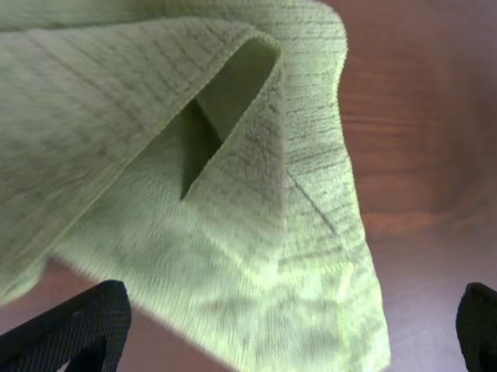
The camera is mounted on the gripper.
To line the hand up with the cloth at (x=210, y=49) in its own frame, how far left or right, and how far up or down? 3.2 cm to the left / 5.3 cm up
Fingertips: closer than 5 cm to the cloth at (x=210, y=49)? nope
